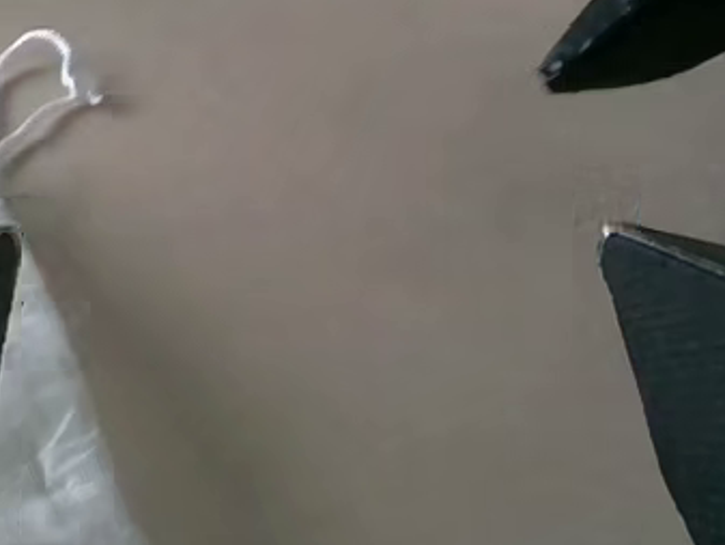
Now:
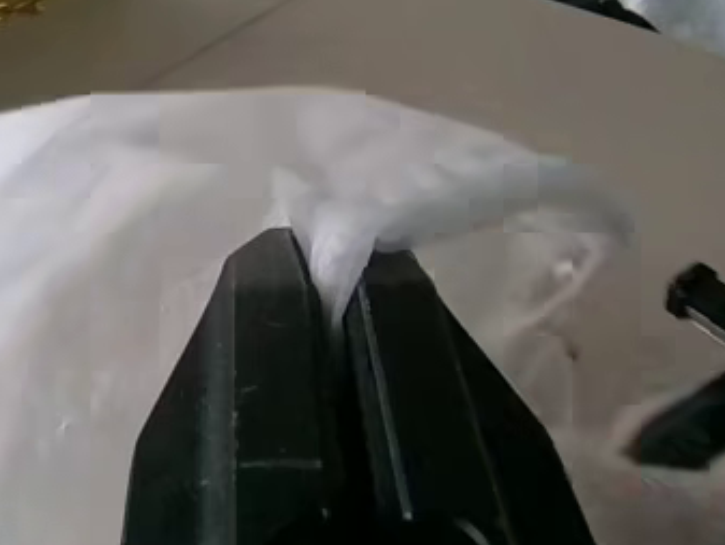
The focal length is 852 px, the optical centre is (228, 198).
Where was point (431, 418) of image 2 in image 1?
on the gripper
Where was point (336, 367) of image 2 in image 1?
on the gripper
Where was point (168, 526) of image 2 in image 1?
on the gripper
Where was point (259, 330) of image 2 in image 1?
on the gripper
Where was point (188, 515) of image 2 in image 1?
on the gripper
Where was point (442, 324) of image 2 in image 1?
on the gripper
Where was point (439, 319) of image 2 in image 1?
on the gripper
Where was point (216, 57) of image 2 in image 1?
out of view
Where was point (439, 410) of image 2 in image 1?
on the gripper
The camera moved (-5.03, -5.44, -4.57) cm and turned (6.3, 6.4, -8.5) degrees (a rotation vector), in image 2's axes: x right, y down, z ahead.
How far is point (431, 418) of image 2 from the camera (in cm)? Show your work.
Same point in image 1: it moves with the camera, so can't triangulate
Estimated depth ≈ 6.4 cm
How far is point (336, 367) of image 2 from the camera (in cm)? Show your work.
Same point in image 1: it moves with the camera, so can't triangulate
Estimated depth ≈ 7.3 cm
